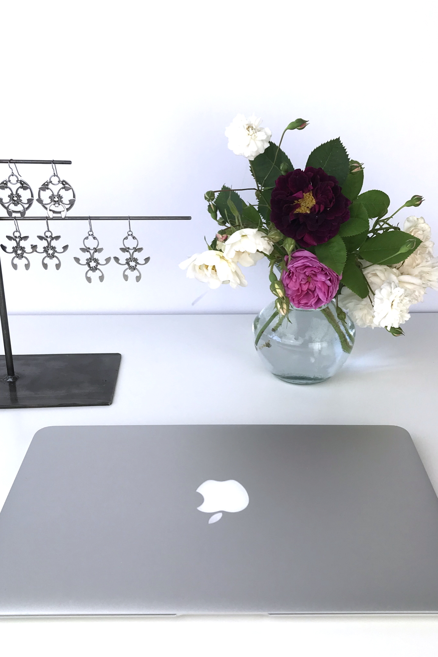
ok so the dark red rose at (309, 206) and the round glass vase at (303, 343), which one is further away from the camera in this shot round glass vase
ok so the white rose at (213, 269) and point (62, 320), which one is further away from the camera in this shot point (62, 320)
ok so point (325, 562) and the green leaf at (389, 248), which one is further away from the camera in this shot green leaf at (389, 248)
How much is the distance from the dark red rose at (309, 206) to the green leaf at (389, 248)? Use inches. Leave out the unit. 3.9
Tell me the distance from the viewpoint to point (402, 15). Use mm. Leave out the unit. 837
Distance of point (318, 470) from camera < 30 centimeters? no
